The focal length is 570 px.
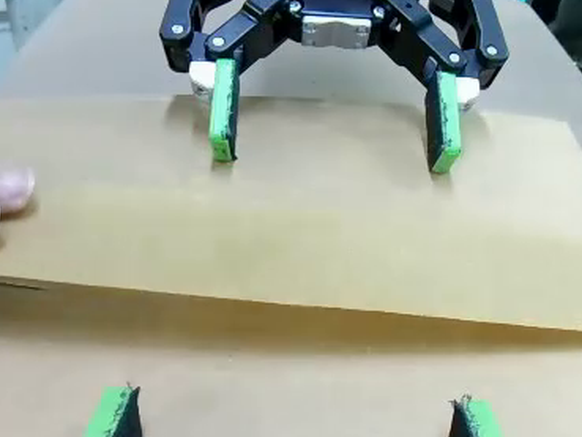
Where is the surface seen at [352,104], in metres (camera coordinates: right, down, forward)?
(0.030, -0.055, 0.270)

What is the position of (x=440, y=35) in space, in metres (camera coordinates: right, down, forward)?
(0.066, -0.081, 0.239)

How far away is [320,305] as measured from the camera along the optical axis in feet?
0.591

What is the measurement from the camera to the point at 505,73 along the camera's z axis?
20.67 inches

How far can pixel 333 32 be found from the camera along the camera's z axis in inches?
9.83

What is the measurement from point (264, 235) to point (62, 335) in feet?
0.259

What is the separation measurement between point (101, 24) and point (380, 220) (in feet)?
1.599

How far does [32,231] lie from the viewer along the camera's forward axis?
195 millimetres

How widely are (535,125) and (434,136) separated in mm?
77

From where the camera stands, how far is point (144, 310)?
19.7 centimetres

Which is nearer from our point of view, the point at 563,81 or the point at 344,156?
the point at 344,156

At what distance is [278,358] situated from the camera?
168 millimetres

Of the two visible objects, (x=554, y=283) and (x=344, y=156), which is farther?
(x=344, y=156)

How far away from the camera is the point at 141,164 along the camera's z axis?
0.228m

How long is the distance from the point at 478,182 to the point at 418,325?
77mm

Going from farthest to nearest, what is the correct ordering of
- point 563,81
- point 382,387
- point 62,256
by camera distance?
point 563,81
point 62,256
point 382,387

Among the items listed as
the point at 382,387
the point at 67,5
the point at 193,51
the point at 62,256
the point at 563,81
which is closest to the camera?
the point at 382,387

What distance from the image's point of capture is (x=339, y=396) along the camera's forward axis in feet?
0.518

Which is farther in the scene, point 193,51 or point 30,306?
point 193,51

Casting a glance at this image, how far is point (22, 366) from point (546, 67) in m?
0.562

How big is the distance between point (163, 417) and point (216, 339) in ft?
0.122

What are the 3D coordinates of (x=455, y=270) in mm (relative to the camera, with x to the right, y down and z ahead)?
(59, 18, 200)

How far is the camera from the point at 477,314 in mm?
184
